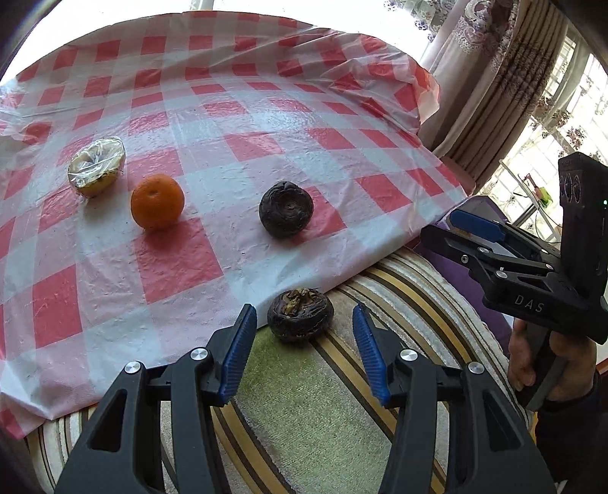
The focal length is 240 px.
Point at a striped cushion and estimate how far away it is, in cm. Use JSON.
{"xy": [304, 424], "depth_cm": 9.0}
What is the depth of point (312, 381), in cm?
10.9
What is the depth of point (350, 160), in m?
0.276
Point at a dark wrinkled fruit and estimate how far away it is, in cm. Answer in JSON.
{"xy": [285, 208], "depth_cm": 17.0}
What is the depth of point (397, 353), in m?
0.074
